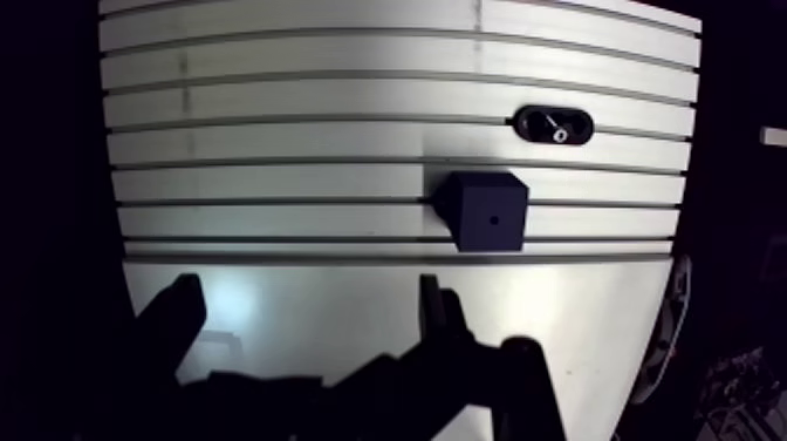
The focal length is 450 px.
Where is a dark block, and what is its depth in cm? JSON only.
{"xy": [479, 199], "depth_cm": 46.9}
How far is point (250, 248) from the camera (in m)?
0.554
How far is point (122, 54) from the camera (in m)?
0.458
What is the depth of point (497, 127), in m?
0.509
